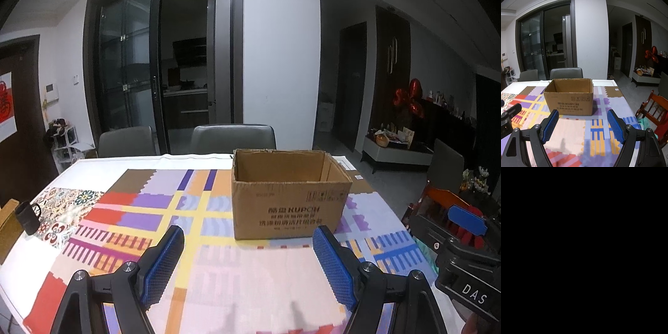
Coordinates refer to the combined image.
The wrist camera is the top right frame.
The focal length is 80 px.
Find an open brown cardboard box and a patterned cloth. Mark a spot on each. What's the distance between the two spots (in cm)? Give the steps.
Open brown cardboard box: at (569, 99), depth ≈ 34.5 cm
Patterned cloth: at (601, 123), depth ≈ 35.6 cm
Difference across the image ≈ 19.2 cm
Depth difference = 35.6 − 34.5 = 1.1 cm
Straight-line distance = √(difference across the image² + depth difference²) = √(19.2² + 1.1²) = 19.2 cm
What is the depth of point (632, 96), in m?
1.656
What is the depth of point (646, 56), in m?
1.724
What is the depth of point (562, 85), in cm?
47.7
